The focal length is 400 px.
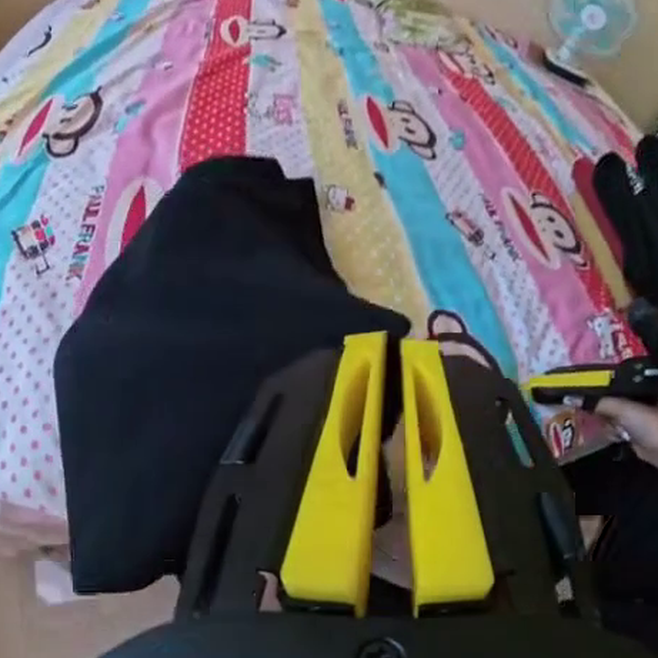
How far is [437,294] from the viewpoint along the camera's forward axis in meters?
0.51

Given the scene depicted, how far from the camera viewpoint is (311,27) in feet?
2.96

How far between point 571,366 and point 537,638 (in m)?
0.54

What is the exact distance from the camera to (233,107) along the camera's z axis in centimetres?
64.4

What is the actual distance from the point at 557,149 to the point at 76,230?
99.9 cm

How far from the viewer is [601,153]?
0.89 metres

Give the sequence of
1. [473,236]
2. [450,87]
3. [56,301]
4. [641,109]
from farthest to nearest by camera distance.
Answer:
[641,109] → [450,87] → [473,236] → [56,301]

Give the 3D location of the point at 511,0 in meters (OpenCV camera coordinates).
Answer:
(0.650, -1.313, 1.165)

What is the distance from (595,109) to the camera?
1073mm

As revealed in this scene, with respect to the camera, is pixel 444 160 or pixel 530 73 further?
pixel 530 73

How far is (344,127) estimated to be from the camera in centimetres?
67.4

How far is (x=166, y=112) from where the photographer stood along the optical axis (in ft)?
2.01

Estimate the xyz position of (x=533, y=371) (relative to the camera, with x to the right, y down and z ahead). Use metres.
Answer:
(0.270, 0.056, 0.485)

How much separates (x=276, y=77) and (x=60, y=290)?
573mm

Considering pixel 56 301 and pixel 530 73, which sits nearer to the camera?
pixel 56 301

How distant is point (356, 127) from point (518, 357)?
1.619ft

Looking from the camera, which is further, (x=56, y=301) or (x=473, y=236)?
(x=473, y=236)

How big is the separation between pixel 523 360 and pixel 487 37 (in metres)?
1.35

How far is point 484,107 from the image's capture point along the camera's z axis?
2.801ft

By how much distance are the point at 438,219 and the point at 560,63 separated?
125.3 cm

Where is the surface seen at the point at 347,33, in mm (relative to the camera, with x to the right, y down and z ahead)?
(19, -800, 930)

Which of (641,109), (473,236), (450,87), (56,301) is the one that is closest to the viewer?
(56,301)

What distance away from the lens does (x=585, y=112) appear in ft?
3.39
